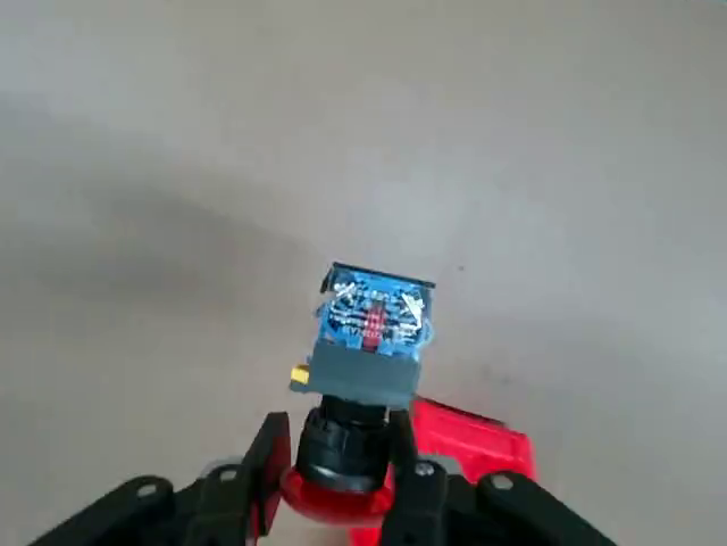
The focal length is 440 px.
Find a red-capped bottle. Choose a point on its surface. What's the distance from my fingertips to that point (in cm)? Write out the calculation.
Where the fingertips would meet: pixel (340, 429), depth: about 15.6 cm
Red-capped bottle: pixel (354, 438), depth: about 12.7 cm
Ahead = object depth - fingertip depth = 12.7 - 15.6 = -2.9 cm
Right of the fingertips: about 0.6 cm
Down from the fingertips: about -0.7 cm
Distance = sqrt(ahead^2 + right^2 + down^2) = sqrt((-2.9)^2 + 0.6^2 + (-0.7)^2) = 3.0 cm
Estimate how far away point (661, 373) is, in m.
0.424
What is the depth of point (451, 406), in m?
0.397
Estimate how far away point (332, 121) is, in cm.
33.8
